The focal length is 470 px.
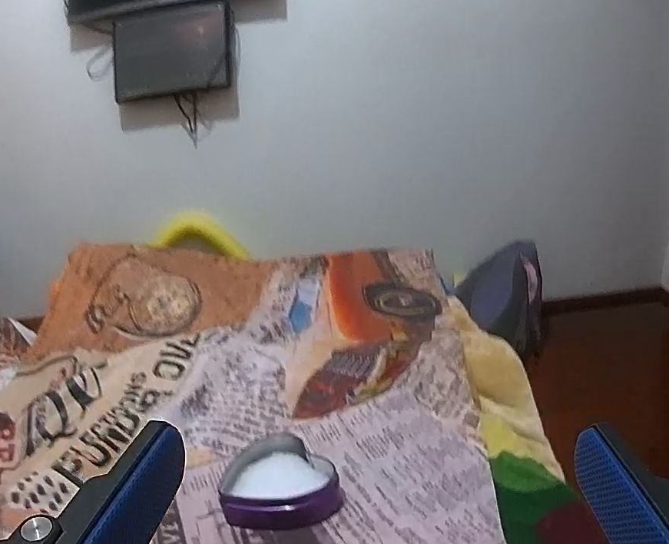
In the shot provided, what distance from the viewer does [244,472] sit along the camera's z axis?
1.285 ft

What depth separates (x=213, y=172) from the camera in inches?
60.63

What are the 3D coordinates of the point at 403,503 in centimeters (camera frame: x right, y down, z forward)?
(5.5, 19.1, 35.5)

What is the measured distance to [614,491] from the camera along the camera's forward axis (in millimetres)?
83

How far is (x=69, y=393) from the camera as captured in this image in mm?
506

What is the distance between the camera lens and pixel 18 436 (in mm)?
445

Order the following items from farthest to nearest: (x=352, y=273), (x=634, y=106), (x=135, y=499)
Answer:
1. (x=634, y=106)
2. (x=352, y=273)
3. (x=135, y=499)

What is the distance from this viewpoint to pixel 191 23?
1.297 m

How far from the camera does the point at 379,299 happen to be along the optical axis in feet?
2.791

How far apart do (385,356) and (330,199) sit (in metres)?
1.076

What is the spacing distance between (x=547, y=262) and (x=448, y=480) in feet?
5.313

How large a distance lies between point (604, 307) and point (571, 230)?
45.8 centimetres

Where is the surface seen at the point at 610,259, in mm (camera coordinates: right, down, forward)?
(1196, -68, 1821)

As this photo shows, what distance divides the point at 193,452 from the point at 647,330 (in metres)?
1.943

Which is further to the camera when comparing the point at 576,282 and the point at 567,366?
the point at 576,282

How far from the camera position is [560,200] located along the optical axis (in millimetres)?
1701

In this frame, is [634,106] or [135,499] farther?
[634,106]

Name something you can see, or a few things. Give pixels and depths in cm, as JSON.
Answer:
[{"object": "wooden floor", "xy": [614, 373], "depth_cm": 144.6}]
